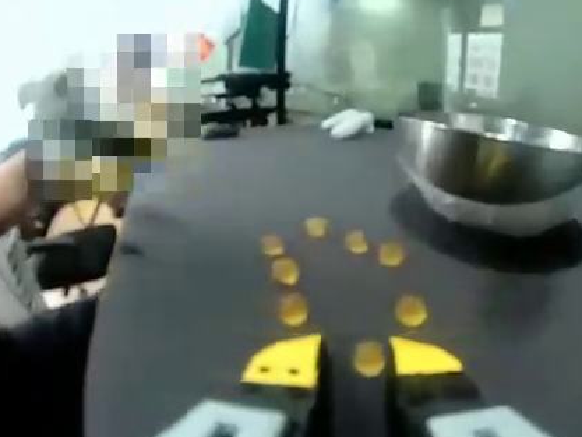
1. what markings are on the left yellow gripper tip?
small dark spots
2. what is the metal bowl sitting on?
the metal bowl is on the dark grey table.
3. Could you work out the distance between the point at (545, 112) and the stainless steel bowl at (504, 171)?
approximately 52.1 cm
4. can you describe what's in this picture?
a gripper with yellow tips is over a dark table with several small amber pieces and a shiny metal bowl, and there's a blurred-out area on the left.
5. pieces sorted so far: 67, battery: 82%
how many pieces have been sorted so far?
67 pieces
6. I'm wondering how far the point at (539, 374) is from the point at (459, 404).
approximately 7.8 cm
